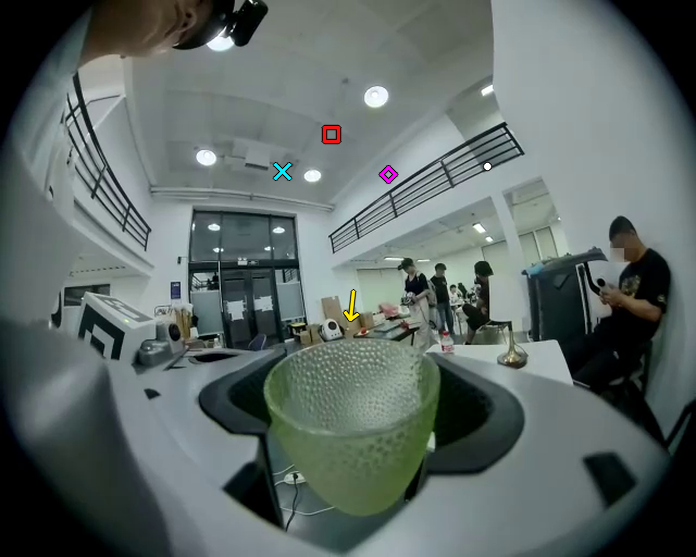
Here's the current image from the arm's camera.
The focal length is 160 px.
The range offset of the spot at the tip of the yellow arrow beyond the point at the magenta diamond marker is 195 centimetres.
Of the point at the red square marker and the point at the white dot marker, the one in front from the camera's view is the point at the white dot marker.
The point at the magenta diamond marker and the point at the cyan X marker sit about 314 centimetres from each other.
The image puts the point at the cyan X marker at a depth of 429 centimetres.
